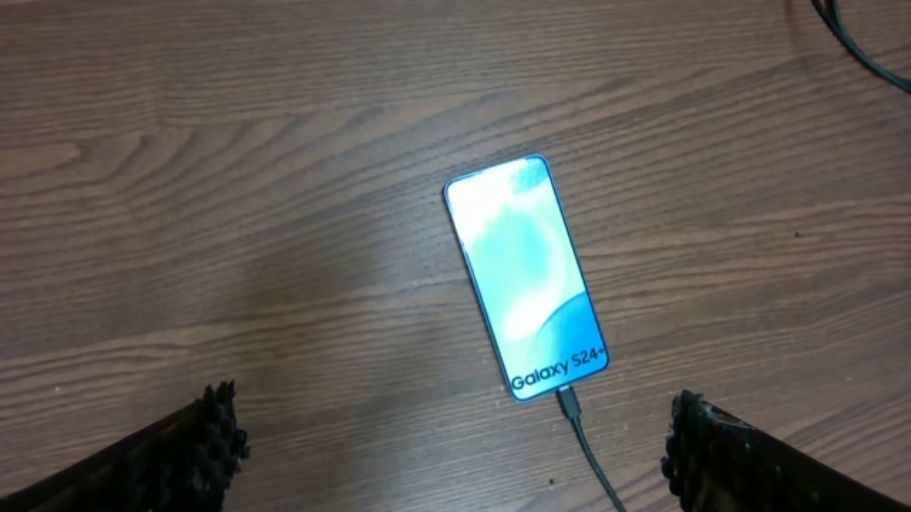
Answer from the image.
Question: sideways offset the phone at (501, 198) vs gripper
In meters, please. Roughly is fine. Return JSON. Use signs: + is right.
Answer: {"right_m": 0.03}

Question: The phone: still ahead of the fingertips after they advance 0.6 m in the direction they face? Return JSON.
Answer: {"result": false}

